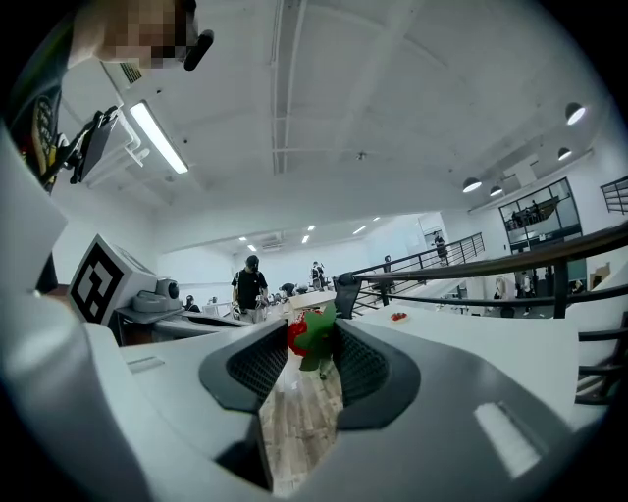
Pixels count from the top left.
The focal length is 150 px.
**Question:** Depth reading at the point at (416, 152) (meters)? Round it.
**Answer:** Close to 3.1 m.

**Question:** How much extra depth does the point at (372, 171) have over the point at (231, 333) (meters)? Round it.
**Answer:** 3.4 m.

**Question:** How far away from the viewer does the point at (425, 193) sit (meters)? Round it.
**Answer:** The point at (425, 193) sits about 3.8 m away.

